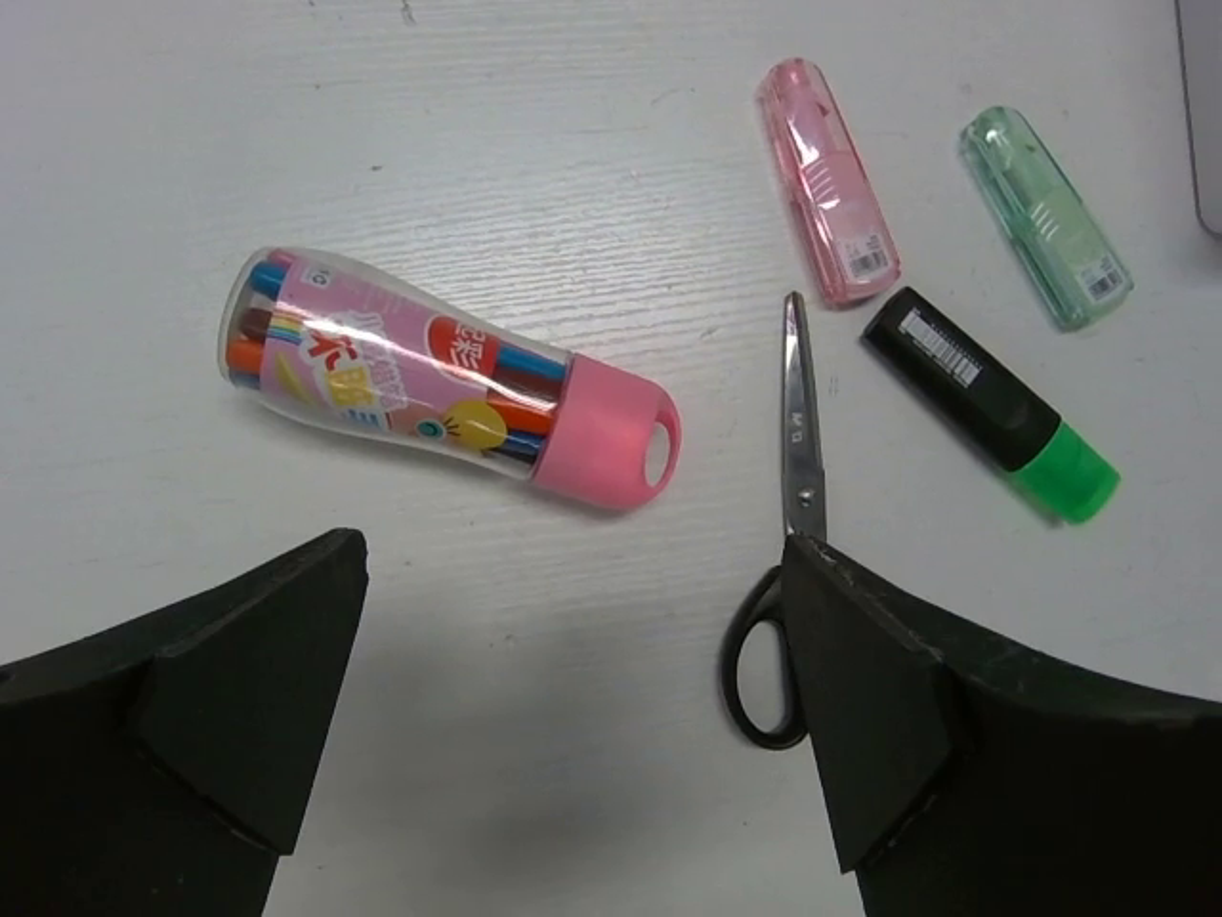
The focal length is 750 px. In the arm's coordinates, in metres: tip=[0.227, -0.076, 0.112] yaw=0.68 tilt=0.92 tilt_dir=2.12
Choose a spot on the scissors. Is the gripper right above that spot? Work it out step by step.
Scissors: pixel (804, 495)
Spot straight below the gripper: (531, 523)
Offset right in the picture ≈ 0.095 m
Offset up in the picture ≈ 0.009 m
Picture right, in the arm's axes = (cos(yaw), sin(yaw)) = (cos(0.68), sin(0.68)) = (0.778, 0.629)
Picture up, in the arm's axes = (-sin(yaw), cos(yaw)) = (-0.629, 0.778)
Move = offset right × picture right + offset up × picture up = 0.095 × (0.778, 0.629) + 0.009 × (-0.629, 0.778) = (0.068, 0.067) m
Goal = tip + move = (0.227, -0.076) + (0.068, 0.067) = (0.295, -0.009) m
Length of the move = √(0.068² + 0.067²) = 0.095 m
Lined up (within 0.02 m)? 0.095 ≥ 0.02, so no
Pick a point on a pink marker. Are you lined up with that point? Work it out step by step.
Pink marker: pixel (846, 234)
Spot straight below the gripper: (531, 523)
Offset right in the picture ≈ 0.106 m
Offset up in the picture ≈ 0.099 m
Picture right, in the arm's axes = (cos(yaw), sin(yaw)) = (cos(0.68), sin(0.68)) = (0.778, 0.629)
Picture up, in the arm's axes = (-sin(yaw), cos(yaw)) = (-0.629, 0.778)
Move = offset right × picture right + offset up × picture up = 0.106 × (0.778, 0.629) + 0.099 × (-0.629, 0.778) = (0.020, 0.144) m
Goal = tip + move = (0.227, -0.076) + (0.020, 0.144) = (0.247, 0.068) m
Length of the move = √(0.020² + 0.144²) = 0.145 m
Lined up (within 0.02 m)? 0.145 ≥ 0.02, so no
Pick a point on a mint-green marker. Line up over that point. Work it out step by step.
Mint-green marker: pixel (1079, 276)
Spot straight below the gripper: (531, 523)
Offset right in the picture ≈ 0.194 m
Offset up in the picture ≈ 0.089 m
Picture right, in the arm's axes = (cos(yaw), sin(yaw)) = (cos(0.68), sin(0.68)) = (0.778, 0.629)
Picture up, in the arm's axes = (-sin(yaw), cos(yaw)) = (-0.629, 0.778)
Move = offset right × picture right + offset up × picture up = 0.194 × (0.778, 0.629) + 0.089 × (-0.629, 0.778) = (0.095, 0.191) m
Goal = tip + move = (0.227, -0.076) + (0.095, 0.191) = (0.322, 0.115) m
Length of the move = √(0.095² + 0.191²) = 0.213 m
Lined up to begin with (within 0.02 m)? 0.213 ≥ 0.02, so no
